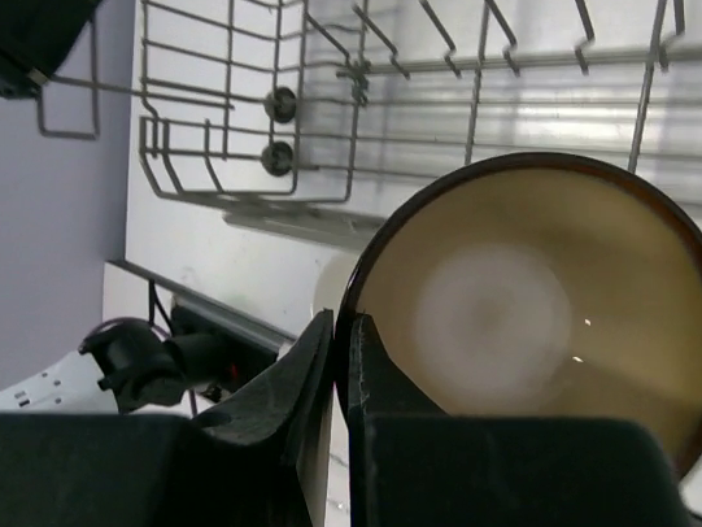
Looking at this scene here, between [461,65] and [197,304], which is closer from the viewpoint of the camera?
[461,65]

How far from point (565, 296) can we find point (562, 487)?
14.3 cm

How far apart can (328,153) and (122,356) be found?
0.924 ft

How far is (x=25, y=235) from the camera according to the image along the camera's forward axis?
2.296 ft

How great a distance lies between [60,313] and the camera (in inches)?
29.93

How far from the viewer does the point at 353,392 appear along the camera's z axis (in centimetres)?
8.9

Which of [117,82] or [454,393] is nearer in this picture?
[454,393]

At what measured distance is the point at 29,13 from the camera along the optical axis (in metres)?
0.32

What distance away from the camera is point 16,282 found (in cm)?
70.6

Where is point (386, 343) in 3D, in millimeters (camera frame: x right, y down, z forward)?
(11, 24, 153)

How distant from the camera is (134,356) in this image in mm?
504

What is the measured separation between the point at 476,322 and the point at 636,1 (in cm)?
27.4

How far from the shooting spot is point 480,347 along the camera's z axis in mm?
164

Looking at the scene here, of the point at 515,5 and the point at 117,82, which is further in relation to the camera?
the point at 117,82

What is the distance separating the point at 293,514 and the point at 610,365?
0.13 metres

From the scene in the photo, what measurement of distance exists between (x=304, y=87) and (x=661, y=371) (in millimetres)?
433

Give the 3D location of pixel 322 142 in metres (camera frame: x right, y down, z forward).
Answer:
(-0.028, -0.118, 0.496)

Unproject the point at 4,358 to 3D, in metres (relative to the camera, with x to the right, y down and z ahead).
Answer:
(-0.484, 0.133, 0.717)

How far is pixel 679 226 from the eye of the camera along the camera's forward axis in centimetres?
14.5

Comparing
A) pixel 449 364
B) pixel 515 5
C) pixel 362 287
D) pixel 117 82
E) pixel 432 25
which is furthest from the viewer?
pixel 117 82

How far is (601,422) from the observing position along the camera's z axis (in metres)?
0.03

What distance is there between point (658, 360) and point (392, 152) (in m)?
0.32

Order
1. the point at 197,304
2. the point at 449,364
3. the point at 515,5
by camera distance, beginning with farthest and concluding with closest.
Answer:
the point at 197,304 > the point at 515,5 > the point at 449,364
